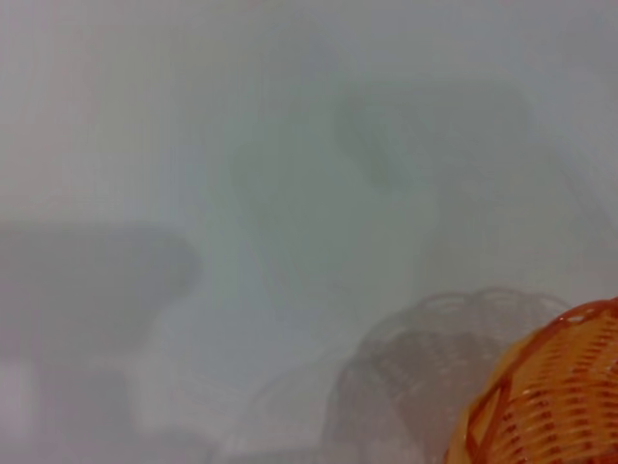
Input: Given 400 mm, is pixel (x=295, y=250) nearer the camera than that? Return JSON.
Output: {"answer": true}
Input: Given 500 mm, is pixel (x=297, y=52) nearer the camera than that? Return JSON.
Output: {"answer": true}
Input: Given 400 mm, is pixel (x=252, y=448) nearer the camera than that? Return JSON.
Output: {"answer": true}
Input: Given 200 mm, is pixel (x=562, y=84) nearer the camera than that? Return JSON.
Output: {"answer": false}
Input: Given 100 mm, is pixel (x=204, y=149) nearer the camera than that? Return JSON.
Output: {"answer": false}
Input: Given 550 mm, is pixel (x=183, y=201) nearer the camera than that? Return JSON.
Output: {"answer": true}
